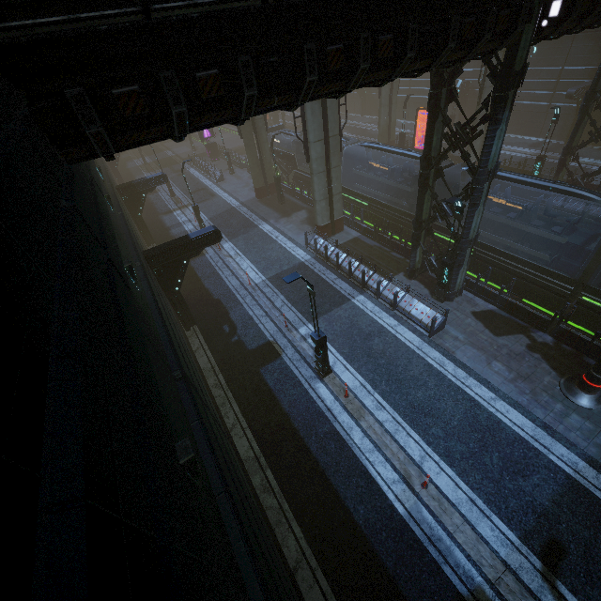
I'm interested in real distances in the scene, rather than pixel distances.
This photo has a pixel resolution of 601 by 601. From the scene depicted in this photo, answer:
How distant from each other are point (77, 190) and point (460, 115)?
44.2 metres

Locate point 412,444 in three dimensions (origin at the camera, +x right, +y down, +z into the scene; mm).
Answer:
(3982, 5115, 10664)

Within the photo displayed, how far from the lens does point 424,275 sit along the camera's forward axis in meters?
17.4

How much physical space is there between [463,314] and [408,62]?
11.5 meters

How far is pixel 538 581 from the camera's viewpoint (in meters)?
7.77

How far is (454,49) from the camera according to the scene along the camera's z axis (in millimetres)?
8000

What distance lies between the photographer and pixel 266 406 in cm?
1255

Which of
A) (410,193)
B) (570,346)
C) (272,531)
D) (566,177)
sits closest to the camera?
(272,531)

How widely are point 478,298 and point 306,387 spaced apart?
10074 millimetres

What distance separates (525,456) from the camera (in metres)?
9.91

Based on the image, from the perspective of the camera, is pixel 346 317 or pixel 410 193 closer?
pixel 346 317

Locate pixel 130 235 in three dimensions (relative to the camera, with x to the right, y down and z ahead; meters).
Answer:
(-7.34, -2.81, 12.94)

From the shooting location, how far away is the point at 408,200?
21.0 meters

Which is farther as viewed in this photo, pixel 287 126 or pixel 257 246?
pixel 287 126

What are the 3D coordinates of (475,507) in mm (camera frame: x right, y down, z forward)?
(5300, 6266, 9094)

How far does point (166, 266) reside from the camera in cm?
1411

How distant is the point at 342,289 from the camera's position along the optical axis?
57.4ft

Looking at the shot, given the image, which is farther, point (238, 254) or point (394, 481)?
point (238, 254)

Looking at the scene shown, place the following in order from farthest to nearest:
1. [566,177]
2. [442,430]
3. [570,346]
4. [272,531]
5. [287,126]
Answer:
[287,126] → [566,177] → [570,346] → [442,430] → [272,531]

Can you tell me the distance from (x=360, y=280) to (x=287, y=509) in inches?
468

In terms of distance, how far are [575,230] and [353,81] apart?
13.2m

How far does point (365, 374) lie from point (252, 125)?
2284 centimetres

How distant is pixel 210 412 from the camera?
8.24m
